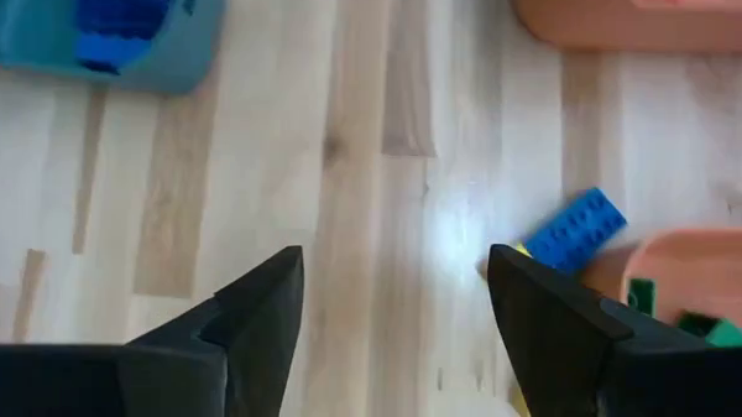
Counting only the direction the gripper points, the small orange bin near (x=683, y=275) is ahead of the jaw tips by 13.7 centimeters.
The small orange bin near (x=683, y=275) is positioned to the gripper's right.
